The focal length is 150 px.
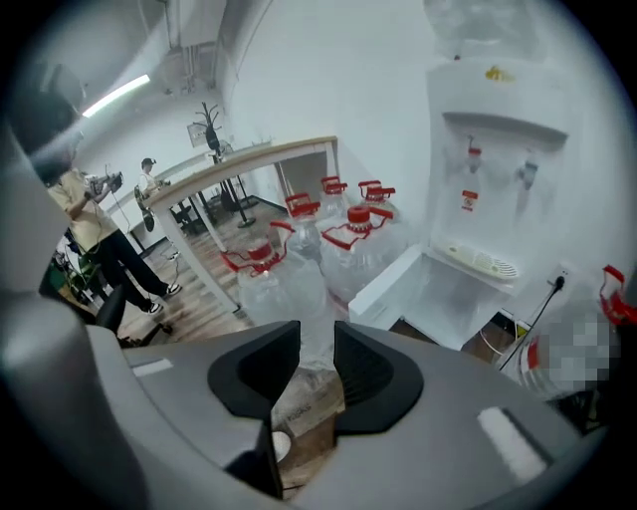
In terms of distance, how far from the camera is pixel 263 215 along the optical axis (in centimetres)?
223.7

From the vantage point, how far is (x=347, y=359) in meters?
0.090

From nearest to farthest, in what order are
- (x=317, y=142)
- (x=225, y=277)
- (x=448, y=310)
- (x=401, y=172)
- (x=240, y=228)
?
(x=448, y=310)
(x=401, y=172)
(x=317, y=142)
(x=225, y=277)
(x=240, y=228)

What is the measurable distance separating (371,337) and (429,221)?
38.3 cm

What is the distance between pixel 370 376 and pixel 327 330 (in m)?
0.460

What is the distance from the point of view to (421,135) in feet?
1.361

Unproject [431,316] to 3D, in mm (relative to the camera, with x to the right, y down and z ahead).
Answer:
(410, 239, 450)

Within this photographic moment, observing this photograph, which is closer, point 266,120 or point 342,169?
point 342,169

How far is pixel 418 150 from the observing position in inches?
17.97

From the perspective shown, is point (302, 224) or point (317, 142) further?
point (317, 142)

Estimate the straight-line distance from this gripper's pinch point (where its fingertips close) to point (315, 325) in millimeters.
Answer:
348

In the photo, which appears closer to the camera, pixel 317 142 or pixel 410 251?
pixel 410 251

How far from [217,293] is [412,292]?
0.936 metres

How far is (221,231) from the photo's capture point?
2163 millimetres

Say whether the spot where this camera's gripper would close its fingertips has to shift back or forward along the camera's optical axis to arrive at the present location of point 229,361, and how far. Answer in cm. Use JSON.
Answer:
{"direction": "back", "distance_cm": 5.4}

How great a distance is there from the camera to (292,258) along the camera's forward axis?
1.352ft

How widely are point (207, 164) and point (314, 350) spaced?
403.2cm

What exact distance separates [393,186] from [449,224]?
0.400 metres

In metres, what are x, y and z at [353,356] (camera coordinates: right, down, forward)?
(0.022, 0.067, 0.084)

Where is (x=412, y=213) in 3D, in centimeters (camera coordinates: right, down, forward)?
(42.6, -17.0, 61.4)

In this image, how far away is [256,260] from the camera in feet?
1.184

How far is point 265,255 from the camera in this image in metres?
0.363

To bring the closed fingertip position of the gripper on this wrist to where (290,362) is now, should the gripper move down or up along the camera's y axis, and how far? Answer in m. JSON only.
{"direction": "down", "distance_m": 0.025}

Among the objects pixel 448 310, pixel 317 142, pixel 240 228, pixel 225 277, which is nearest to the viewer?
pixel 448 310

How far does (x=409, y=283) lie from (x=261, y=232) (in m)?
1.684

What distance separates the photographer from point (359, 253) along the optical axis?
0.391 m

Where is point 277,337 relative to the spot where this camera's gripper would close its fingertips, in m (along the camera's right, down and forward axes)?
(-0.018, -0.002, -0.026)
